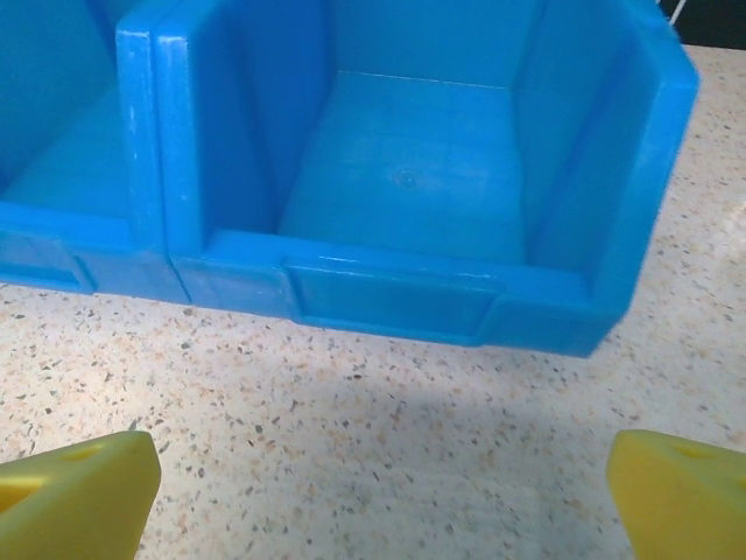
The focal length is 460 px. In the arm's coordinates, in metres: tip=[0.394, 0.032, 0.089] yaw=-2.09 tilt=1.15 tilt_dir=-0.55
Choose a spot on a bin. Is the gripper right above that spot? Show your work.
Bin: at (99, 70)
Where the gripper would land: (370, 533)
Gap right in the picture ≈ -0.187 m
Gap up in the picture ≈ 0.280 m
Picture right, in the arm's axes = (cos(yaw), sin(yaw)) = (cos(-2.09), sin(-2.09)) = (-0.496, -0.868)
Picture up, in the arm's axes = (-sin(yaw), cos(yaw)) = (0.868, -0.496)
Move = gap right * picture right + gap up * picture up = -0.187 * (-0.496, -0.868) + 0.280 * (0.868, -0.496) = (0.336, 0.023) m
Target = tip + move = (0.394, 0.032) + (0.336, 0.023) = (0.730, 0.055) m
Length of the move = sqrt(0.336^2 + 0.023^2) = 0.337 m
Lined up (within 0.02 m)? 0.337 >= 0.02, so no
